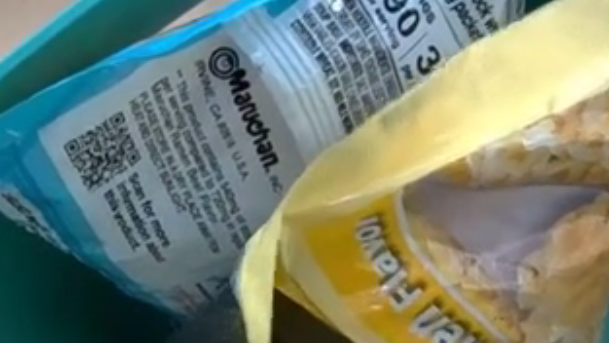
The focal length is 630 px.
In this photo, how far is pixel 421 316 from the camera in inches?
4.24

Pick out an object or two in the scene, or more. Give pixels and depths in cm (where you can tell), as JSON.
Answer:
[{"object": "blue-and-white noodle packet", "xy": [220, 143], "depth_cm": 11.2}, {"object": "yellow noodle packet", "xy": [493, 221]}]

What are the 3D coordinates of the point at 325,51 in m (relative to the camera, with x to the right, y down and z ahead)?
(0.003, -0.020, 0.110)

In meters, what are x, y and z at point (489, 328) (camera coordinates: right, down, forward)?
(0.030, 0.026, 0.111)

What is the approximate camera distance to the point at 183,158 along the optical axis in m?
0.11

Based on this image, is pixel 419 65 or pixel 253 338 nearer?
pixel 253 338

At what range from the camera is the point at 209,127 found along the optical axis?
0.11 m

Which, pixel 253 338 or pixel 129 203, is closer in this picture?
pixel 253 338

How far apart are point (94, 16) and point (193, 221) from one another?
4.1 centimetres

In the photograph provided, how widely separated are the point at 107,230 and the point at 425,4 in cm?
6.9

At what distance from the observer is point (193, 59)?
0.10 meters

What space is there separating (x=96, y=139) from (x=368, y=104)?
1.90 inches

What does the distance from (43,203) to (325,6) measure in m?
0.06

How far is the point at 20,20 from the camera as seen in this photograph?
22.3 centimetres

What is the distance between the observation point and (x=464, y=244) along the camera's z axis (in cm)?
11.0

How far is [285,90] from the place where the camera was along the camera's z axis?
0.11 meters

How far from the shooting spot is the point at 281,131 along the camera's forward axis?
0.369 feet
